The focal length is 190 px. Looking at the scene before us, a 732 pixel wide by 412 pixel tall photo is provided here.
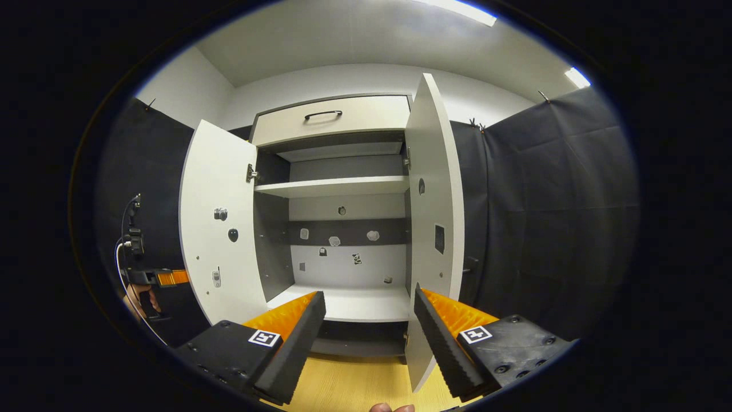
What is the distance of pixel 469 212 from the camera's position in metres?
0.279

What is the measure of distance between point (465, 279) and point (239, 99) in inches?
29.88

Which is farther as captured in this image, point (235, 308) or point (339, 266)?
point (339, 266)

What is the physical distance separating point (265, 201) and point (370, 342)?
0.203 metres

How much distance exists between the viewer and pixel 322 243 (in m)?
0.212

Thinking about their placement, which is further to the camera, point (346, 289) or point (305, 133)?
point (346, 289)

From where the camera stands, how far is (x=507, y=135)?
23.8cm

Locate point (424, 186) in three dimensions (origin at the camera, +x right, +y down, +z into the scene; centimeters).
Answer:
(2.9, -1.4, 9.1)

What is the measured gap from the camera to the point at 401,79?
0.999 feet

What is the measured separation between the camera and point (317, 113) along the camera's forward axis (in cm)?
12.9

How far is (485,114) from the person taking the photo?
1.055ft

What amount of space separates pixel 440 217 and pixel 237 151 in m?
0.149

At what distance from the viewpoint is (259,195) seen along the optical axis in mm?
151

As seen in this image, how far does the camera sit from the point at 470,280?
268 millimetres

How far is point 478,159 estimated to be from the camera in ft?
0.963

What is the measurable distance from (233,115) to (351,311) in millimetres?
578

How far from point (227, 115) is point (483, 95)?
2.383 ft

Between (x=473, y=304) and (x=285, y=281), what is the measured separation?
0.329 metres

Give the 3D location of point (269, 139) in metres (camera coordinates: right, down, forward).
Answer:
(-0.085, -0.070, 0.132)

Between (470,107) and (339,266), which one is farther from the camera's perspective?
(470,107)

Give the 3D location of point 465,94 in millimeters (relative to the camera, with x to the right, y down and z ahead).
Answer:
(253, -339, 329)

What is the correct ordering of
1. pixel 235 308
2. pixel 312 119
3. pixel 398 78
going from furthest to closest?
pixel 398 78 > pixel 312 119 > pixel 235 308

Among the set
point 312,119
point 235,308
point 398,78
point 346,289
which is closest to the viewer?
point 235,308
